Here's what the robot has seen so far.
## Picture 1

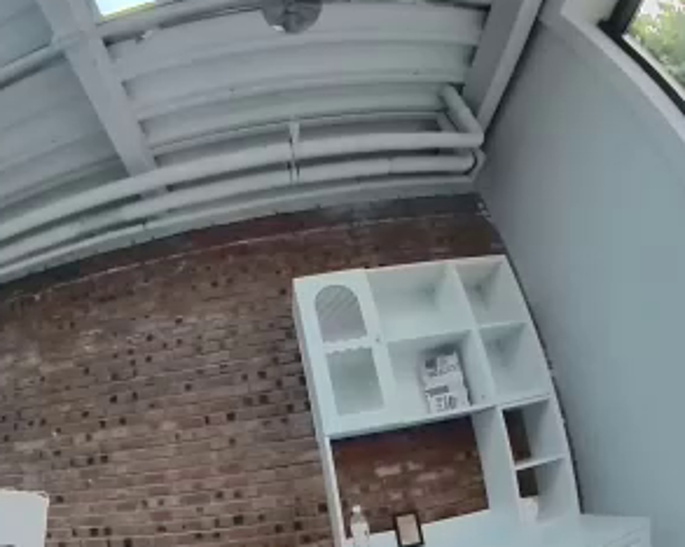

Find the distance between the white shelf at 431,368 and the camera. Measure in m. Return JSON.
{"answer_m": 1.54}
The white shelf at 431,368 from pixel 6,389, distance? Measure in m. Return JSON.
{"answer_m": 2.20}
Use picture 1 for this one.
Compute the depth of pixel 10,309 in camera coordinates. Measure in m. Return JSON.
{"answer_m": 1.51}
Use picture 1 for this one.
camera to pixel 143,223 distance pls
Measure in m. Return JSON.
{"answer_m": 1.72}
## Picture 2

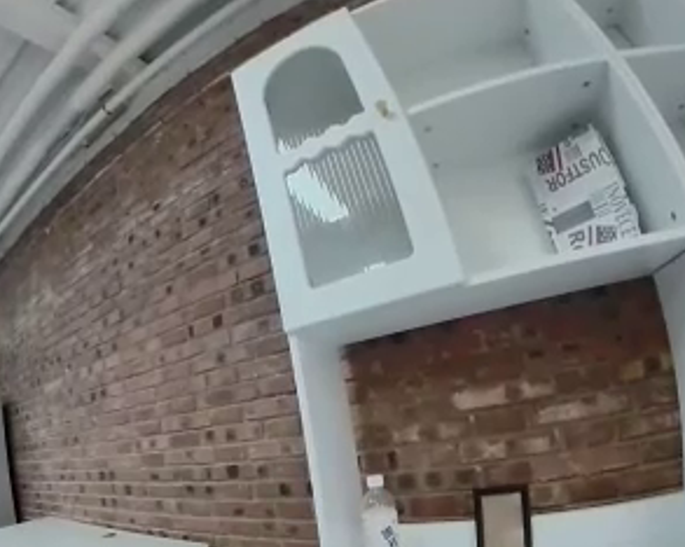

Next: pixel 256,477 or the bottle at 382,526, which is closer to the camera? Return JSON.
{"answer": "bottle at 382,526"}
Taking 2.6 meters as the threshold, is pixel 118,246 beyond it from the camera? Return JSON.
{"answer": false}
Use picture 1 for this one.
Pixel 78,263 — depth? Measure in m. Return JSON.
{"answer_m": 1.73}
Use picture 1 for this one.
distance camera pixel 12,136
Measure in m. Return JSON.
{"answer_m": 1.35}
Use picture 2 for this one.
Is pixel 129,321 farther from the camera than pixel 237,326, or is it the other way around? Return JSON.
{"answer": "pixel 129,321"}
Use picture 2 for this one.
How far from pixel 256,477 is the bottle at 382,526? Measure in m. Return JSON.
{"answer_m": 0.47}
